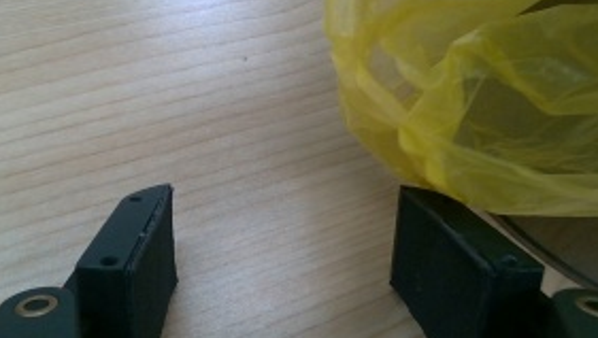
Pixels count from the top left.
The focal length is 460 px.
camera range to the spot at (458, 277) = 7.5 centimetres
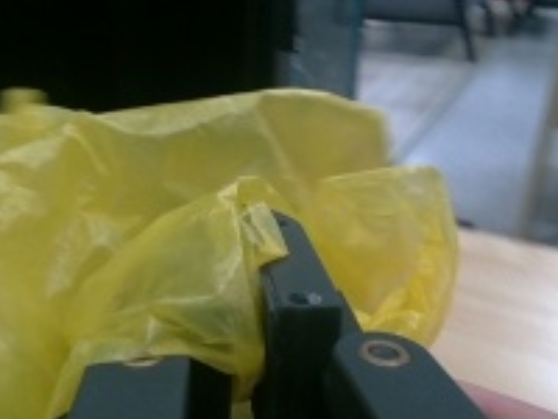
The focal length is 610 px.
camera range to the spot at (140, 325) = 7.7 centimetres
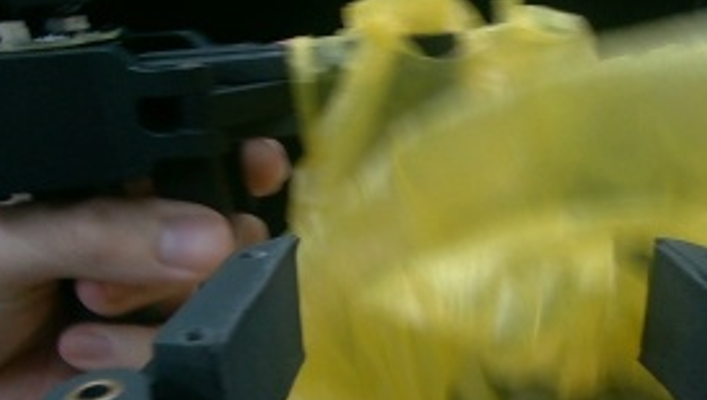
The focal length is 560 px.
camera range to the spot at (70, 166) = 13.3 centimetres
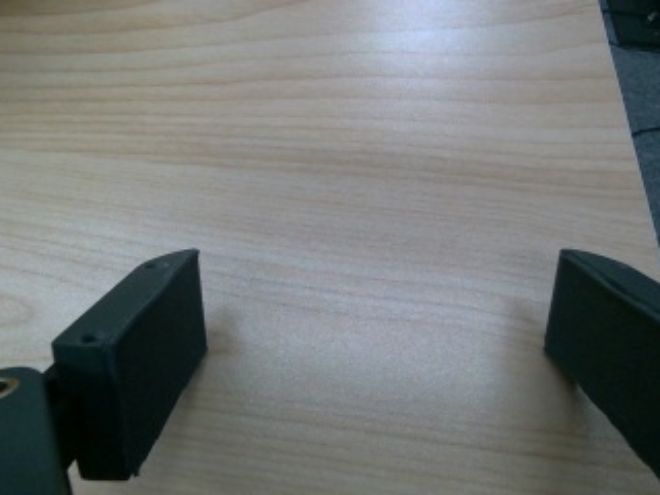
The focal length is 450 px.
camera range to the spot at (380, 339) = 10.6 centimetres
